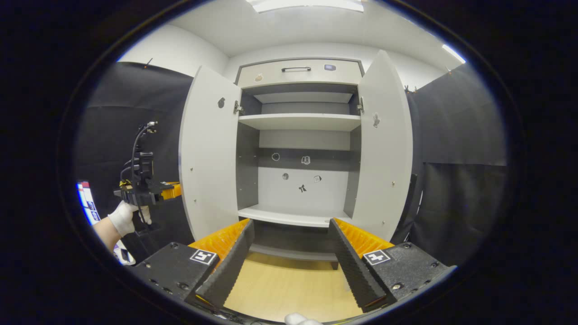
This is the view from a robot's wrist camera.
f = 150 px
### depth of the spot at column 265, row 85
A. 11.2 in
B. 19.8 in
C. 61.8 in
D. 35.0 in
B

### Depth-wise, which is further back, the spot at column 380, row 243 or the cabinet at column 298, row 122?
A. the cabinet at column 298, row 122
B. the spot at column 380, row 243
A

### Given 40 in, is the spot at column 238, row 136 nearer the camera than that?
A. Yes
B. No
A

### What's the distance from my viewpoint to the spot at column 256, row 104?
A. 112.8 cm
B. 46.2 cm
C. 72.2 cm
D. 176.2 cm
C

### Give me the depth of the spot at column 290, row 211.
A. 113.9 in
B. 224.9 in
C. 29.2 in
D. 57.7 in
C

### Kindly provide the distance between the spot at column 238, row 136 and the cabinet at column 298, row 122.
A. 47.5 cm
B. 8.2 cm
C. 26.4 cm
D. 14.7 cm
C

